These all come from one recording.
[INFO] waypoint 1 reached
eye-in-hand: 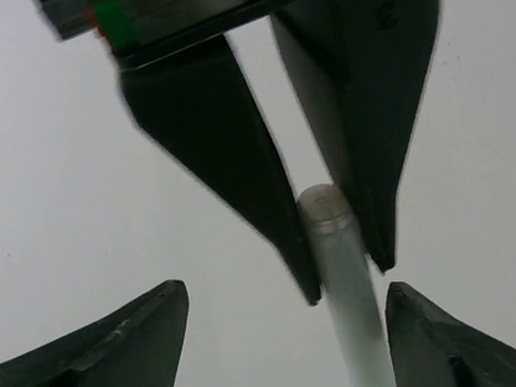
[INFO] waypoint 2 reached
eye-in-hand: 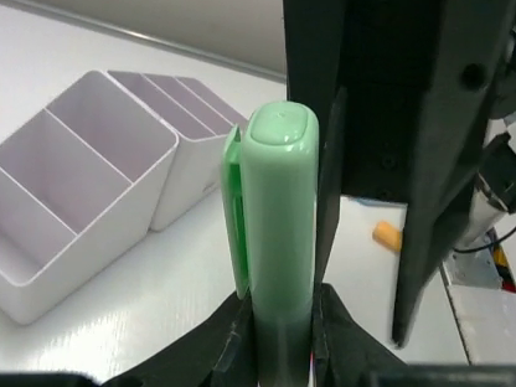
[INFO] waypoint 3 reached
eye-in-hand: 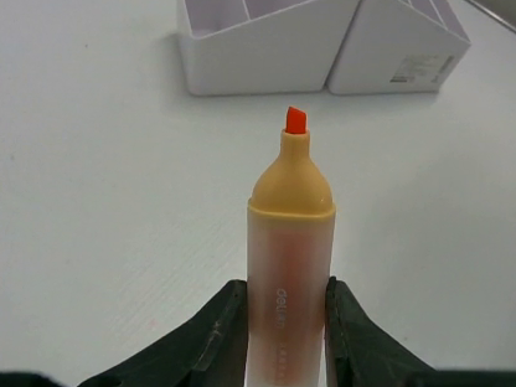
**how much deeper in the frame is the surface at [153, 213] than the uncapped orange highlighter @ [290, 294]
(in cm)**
approx. 27.8 cm

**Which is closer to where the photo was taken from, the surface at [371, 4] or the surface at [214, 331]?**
the surface at [214, 331]

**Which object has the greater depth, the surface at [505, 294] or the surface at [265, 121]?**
the surface at [265, 121]

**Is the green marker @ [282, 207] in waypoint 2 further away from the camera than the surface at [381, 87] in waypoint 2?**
no

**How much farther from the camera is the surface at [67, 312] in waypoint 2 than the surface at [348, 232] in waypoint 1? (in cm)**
28.9 cm

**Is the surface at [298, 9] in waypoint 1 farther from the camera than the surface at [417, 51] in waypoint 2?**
no

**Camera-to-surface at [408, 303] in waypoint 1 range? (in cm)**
approx. 11.9 cm

